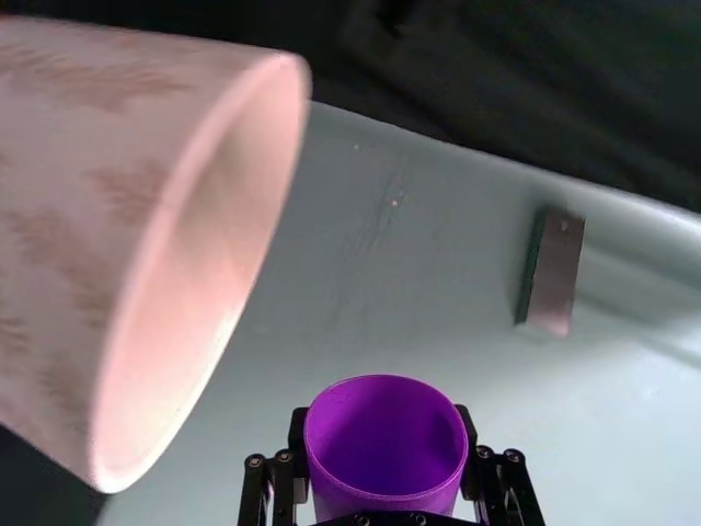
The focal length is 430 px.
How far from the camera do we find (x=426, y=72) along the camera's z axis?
0.810 meters

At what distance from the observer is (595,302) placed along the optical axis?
33.93 inches

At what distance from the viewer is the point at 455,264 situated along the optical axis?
0.832m

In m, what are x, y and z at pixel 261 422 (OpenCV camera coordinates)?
(-0.142, 0.255, 0.690)

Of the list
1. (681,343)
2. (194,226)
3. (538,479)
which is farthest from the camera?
(681,343)

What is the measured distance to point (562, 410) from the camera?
0.782 metres

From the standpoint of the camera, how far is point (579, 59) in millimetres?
734

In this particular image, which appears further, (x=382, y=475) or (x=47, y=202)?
(x=382, y=475)

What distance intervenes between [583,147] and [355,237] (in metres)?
0.483

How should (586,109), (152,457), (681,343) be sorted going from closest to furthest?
(152,457), (586,109), (681,343)

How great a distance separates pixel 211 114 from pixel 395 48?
0.817m

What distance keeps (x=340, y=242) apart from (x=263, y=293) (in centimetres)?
16.9

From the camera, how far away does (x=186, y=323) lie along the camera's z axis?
181 mm

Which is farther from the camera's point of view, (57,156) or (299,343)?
(299,343)

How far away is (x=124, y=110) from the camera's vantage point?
7.9cm

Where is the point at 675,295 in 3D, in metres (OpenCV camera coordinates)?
(0.685, 0.067, 0.899)

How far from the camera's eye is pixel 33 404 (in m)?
0.082

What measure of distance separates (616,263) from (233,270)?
0.933 meters

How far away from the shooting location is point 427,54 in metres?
0.798

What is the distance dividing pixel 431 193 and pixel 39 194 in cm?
83.4

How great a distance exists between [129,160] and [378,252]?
74.3 cm

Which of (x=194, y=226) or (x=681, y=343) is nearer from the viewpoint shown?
(x=194, y=226)

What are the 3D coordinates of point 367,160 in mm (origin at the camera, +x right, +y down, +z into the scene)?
(36, -207, 868)
